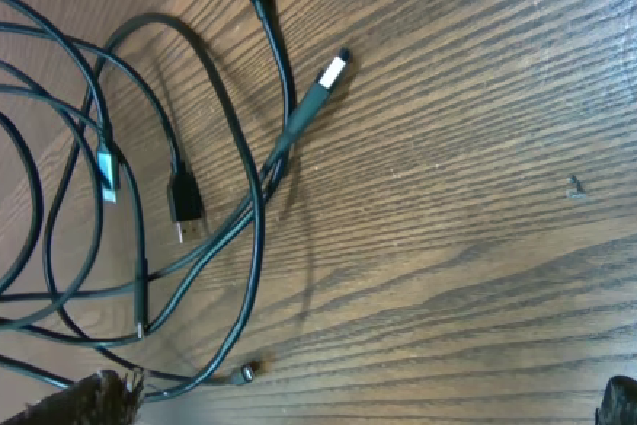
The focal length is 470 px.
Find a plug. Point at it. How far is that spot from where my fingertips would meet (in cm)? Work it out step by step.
Where the fingertips would meet: pixel (371, 398), depth ≈ 9.5 cm
Plug: pixel (183, 197), depth ≈ 28.2 cm
Ahead = object depth − fingertip depth = 28.2 − 9.5 = 18.7 cm
Right of the fingertips ≈ -11.3 cm
Down from the fingertips ≈ -5.1 cm
Distance = √(ahead² + right² + down²) = √(18.7² + (-11.3)² + (-5.1)²) = 22.4 cm
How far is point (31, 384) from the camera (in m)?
0.80
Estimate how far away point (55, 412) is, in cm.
7.3
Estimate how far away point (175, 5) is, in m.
0.24
